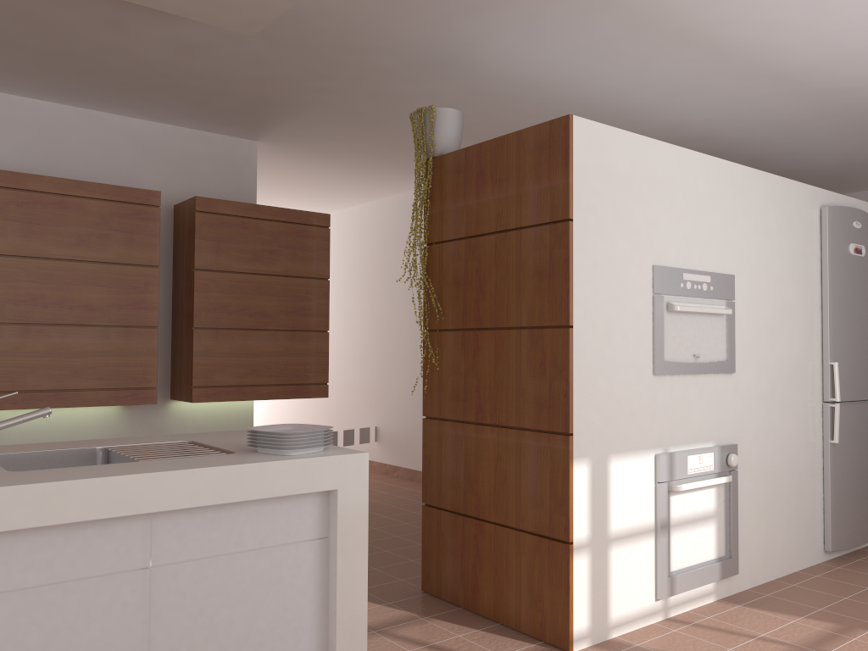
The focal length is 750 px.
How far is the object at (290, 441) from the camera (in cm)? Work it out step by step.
Endpoints: (247, 442), (333, 439)
True size ≈ 26.2 cm
Size in pixels = √((333 − 247)² + (442 − 439)²) = 86 px
Depth = focal length × true size / size in pixels = 750 × 26.2 / 86 = 228.5 cm
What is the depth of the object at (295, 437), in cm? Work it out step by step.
Endpoints: (247, 440), (333, 436)
True size ≈ 26.0 cm
Size in pixels = √((333 − 247)² + (440 − 436)²) = 86 px
Depth = focal length × true size / size in pixels = 750 × 26.0 / 86 = 226.7 cm
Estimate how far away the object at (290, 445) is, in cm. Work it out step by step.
Endpoints: (247, 442), (331, 441)
True size ≈ 25.6 cm
Size in pixels = √((331 − 247)² + (442 − 441)²) = 84 px
Depth = focal length × true size / size in pixels = 750 × 25.6 / 84 = 228.6 cm
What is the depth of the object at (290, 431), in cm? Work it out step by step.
Endpoints: (248, 430), (333, 430)
True size ≈ 25.8 cm
Size in pixels = 333 − 248 = 85 px
Depth = focal length × true size / size in pixels = 750 × 25.8 / 85 = 227.6 cm
